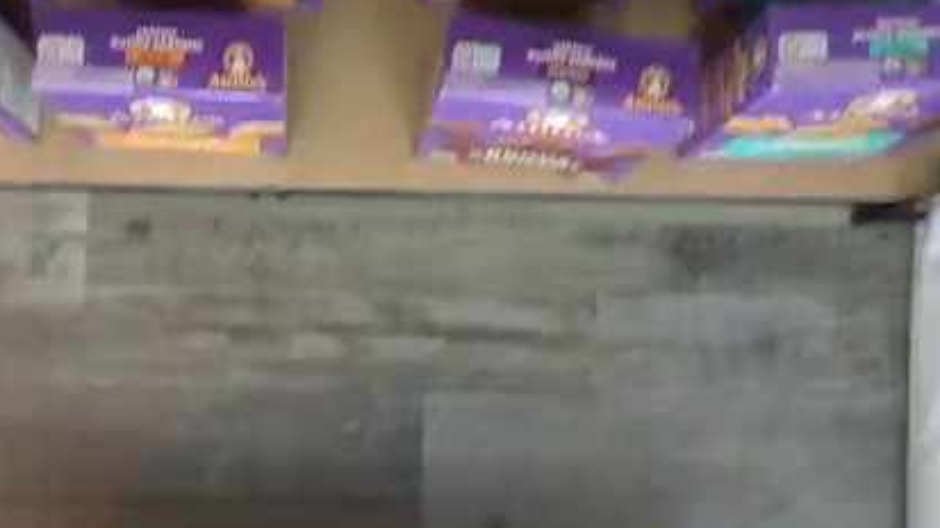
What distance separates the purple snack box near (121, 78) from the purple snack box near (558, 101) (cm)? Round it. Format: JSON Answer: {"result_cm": 24}
